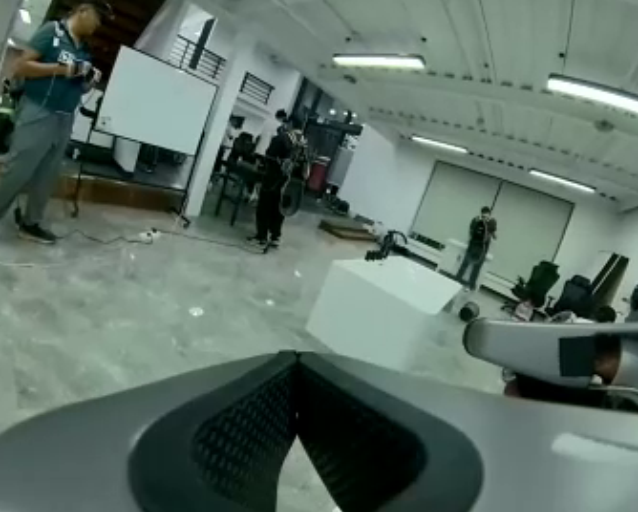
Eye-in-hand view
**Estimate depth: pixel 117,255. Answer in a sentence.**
The distance between the lens and pixel 117,255 is 1.92m.

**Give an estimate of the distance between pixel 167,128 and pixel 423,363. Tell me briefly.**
Straight-line distance, pixel 167,128 to pixel 423,363: 3.28m.

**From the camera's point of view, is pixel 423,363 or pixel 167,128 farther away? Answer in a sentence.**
Of pixel 167,128 and pixel 423,363, the more remote from the camera is pixel 167,128.

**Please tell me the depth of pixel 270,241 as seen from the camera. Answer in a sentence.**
The picture puts pixel 270,241 at a depth of 3.60m.

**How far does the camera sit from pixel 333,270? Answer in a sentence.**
In camera coordinates, pixel 333,270 has a depth of 1.93m.

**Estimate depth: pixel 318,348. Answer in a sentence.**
Pixel 318,348 lies at roughly 1.92m from the camera.

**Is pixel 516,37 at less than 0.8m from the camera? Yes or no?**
No.

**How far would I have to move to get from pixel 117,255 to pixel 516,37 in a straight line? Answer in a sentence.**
The segment joining pixel 117,255 and pixel 516,37 has a length of 3.82m.

